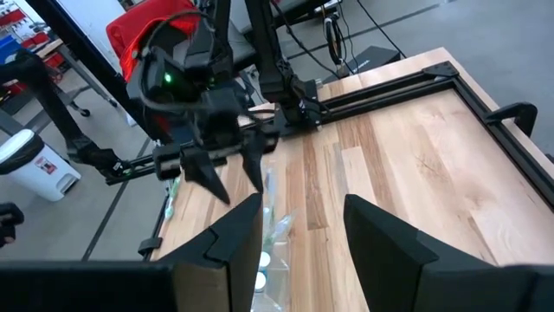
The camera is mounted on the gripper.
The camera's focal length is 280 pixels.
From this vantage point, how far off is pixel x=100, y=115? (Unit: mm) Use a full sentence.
Pixel x=100, y=115 sits 3730 mm from the camera.
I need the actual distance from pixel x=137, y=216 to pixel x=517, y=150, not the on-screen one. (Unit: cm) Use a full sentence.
In the real scene, pixel x=137, y=216 and pixel x=517, y=150 are separated by 219 cm, point to point.
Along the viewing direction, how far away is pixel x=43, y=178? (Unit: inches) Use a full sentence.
From the lens, pixel x=43, y=178 is about 98 in away.
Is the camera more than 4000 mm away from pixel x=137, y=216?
No.
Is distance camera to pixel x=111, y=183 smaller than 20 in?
No.
